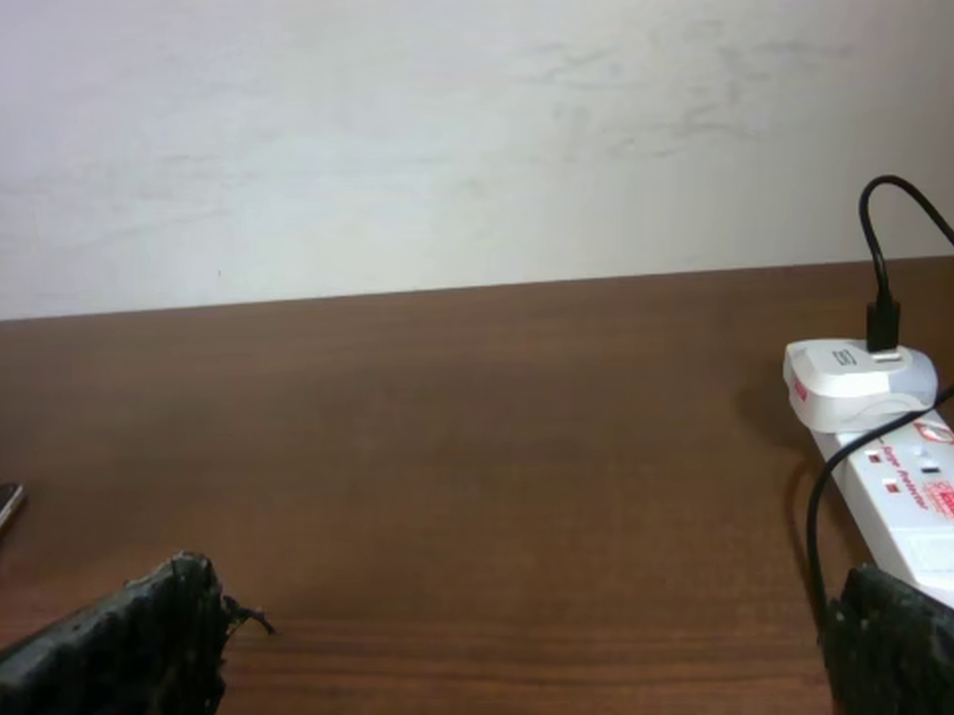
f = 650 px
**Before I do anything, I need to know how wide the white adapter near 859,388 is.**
Around 0.048 m, I'd say.

